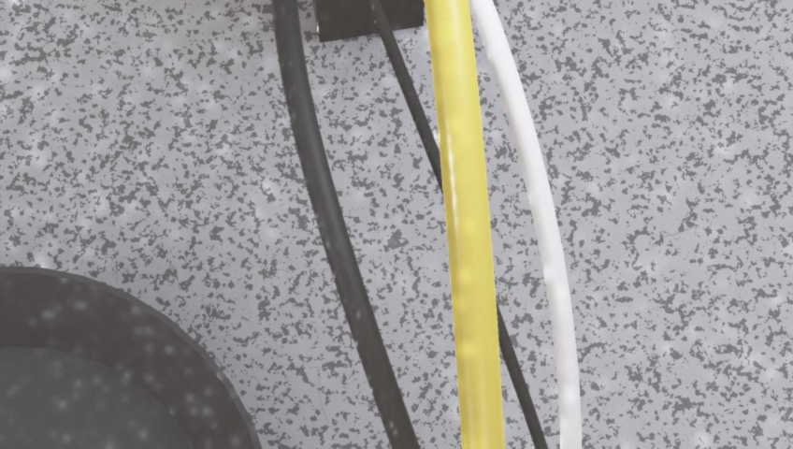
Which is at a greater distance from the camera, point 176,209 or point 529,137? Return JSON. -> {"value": "point 176,209"}
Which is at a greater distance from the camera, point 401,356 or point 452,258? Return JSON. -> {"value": "point 401,356"}
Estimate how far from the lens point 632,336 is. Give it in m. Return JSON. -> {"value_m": 0.937}
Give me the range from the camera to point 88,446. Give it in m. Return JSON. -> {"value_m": 0.918}
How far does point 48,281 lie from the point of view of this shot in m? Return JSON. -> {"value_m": 0.901}
